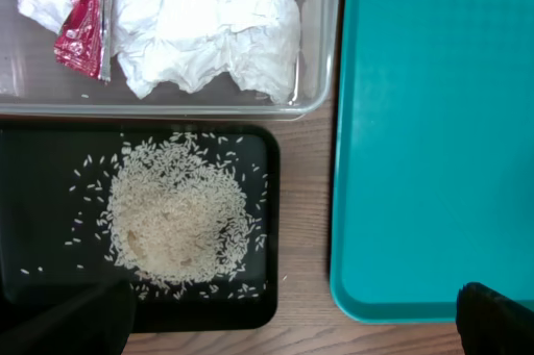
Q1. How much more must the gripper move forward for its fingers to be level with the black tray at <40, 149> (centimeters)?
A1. 21.2 cm

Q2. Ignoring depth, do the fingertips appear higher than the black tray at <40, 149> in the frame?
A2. no

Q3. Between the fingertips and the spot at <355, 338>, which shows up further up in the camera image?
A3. the fingertips

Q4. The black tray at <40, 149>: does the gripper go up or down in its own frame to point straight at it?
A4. down

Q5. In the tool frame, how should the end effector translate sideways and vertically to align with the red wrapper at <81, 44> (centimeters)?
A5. 16.0 cm to the left, 5.1 cm up

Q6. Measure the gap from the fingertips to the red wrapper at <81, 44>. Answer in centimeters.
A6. 25.9 cm

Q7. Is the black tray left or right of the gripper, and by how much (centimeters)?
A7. 23.3 cm to the left

